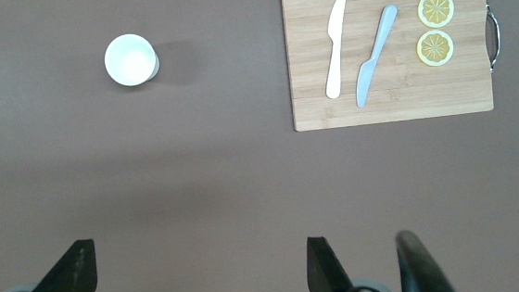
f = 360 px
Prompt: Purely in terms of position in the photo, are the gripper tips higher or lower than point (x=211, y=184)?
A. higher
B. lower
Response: B

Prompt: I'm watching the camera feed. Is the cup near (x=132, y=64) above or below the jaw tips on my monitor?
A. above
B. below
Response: A

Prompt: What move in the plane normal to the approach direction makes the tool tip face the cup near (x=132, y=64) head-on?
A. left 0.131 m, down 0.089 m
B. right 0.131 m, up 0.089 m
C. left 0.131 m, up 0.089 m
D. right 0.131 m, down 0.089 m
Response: C

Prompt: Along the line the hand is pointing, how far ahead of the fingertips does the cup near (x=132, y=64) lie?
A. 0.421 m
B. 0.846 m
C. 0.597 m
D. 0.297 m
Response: A

